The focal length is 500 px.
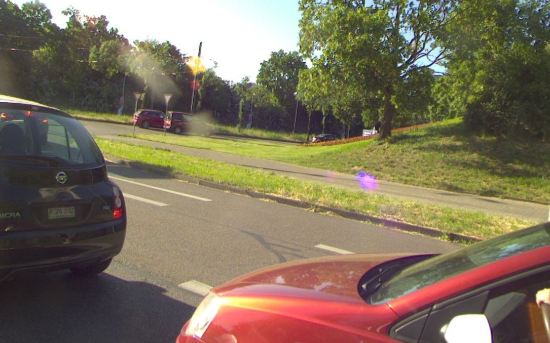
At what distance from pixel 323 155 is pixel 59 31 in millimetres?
61987

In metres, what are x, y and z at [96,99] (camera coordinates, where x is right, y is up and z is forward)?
(-26.51, 10.35, 72.90)

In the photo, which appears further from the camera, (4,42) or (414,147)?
(4,42)

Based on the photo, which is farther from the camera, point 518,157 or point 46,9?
point 46,9

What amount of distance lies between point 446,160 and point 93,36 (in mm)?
64603

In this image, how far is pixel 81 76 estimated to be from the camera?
230 ft

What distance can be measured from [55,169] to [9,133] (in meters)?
1.01

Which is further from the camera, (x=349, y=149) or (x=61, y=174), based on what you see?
(x=349, y=149)

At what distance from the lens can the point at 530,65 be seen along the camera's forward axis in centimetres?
2010

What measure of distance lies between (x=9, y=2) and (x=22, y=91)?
13934 millimetres

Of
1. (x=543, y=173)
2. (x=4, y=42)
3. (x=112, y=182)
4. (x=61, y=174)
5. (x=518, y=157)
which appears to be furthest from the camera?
(x=4, y=42)

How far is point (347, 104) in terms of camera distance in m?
41.5

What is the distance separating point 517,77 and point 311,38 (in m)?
8.63

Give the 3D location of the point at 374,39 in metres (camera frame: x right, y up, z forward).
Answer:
(4.21, 5.40, 21.01)

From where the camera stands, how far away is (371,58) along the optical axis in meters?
21.4

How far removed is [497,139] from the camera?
20875mm

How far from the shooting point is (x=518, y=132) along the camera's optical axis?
20.7 meters

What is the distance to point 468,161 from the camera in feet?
63.9

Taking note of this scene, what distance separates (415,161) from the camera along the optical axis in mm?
20489

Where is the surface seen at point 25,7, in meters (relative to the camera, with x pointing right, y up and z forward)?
(-36.88, 23.31, 71.14)

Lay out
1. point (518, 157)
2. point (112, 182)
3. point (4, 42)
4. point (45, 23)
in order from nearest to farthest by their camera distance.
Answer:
point (112, 182) → point (518, 157) → point (4, 42) → point (45, 23)

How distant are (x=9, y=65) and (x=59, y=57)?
28.9ft

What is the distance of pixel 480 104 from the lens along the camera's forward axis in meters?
22.4
